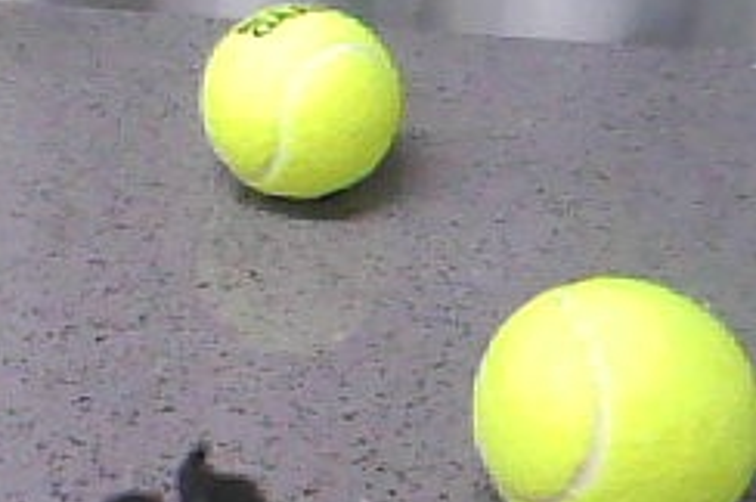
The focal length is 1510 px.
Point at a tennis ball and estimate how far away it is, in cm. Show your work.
Position in the image: (621, 426)
Opposite edges: (483, 454), (755, 380)
Span in pixels = sqrt((755 - 483)^2 + (454 - 380)^2) = 282 px
Physical span: about 6.5 cm
Distance from the camera = focal length * physical span / span in pixels = 1510 * 6.5 / 282 = 34.8 cm
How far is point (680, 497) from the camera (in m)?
0.344
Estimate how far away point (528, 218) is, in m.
0.517
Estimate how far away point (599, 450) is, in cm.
34.2
